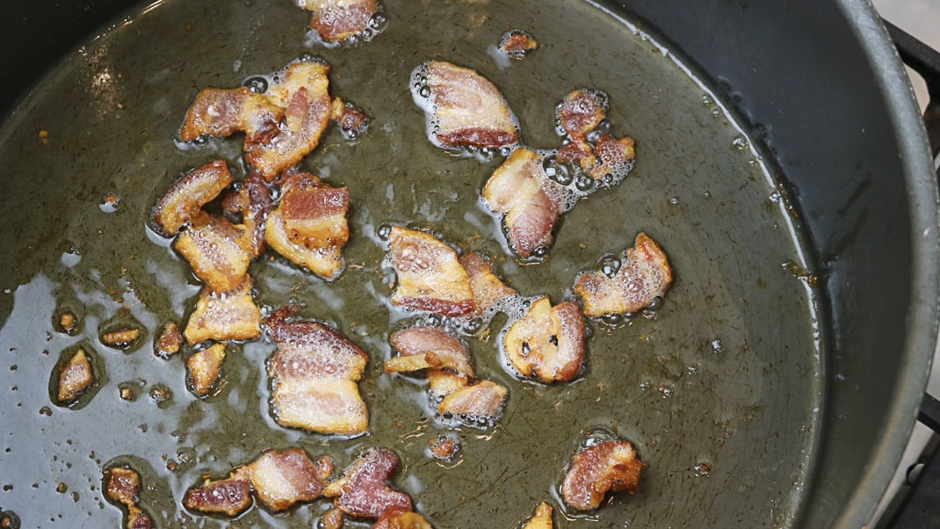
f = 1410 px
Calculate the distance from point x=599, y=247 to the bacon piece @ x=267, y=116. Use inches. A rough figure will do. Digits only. 4
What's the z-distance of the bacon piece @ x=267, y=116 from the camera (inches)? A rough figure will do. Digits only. 16
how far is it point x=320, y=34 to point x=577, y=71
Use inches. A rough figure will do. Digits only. 3
